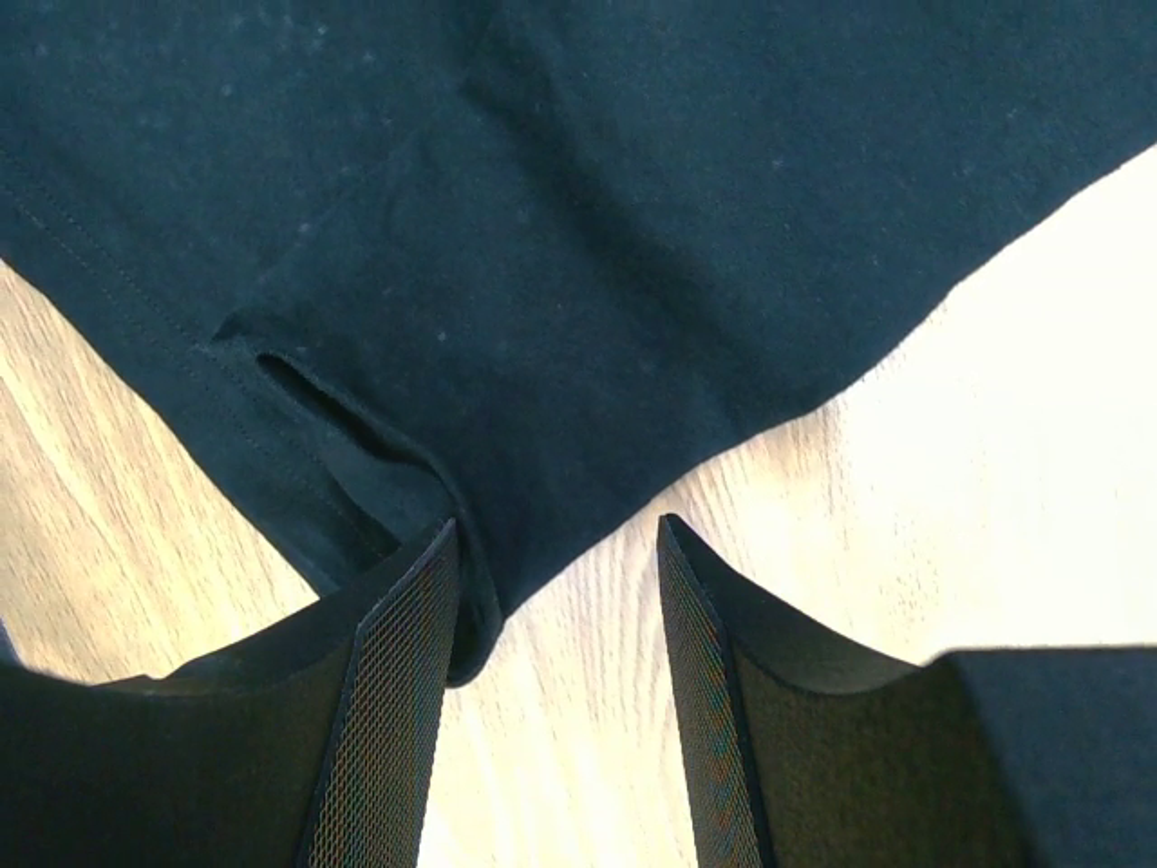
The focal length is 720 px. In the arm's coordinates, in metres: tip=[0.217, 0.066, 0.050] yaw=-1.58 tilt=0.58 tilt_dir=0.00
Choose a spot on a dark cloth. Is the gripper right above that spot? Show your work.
Dark cloth: at (479, 261)
Going straight down, the gripper lands at: (561, 489)
Gap right in the picture ≈ -0.017 m
Gap up in the picture ≈ 0.054 m
Picture right, in the arm's axes = (cos(yaw), sin(yaw)) = (cos(-1.58), sin(-1.58)) = (-0.009, -1.000)
Picture up, in the arm's axes = (-sin(yaw), cos(yaw)) = (1.000, -0.009)
Move = gap right · picture right + gap up · picture up = -0.017 · (-0.009, -1.000) + 0.054 · (1.000, -0.009) = (0.054, 0.017) m
New position = tip + move = (0.217, 0.066) + (0.054, 0.017) = (0.271, 0.083) m
Distance to move = √(0.054² + 0.017²) = 0.057 m
Lined up (within 0.02 m)? 0.057 ≥ 0.02, so no
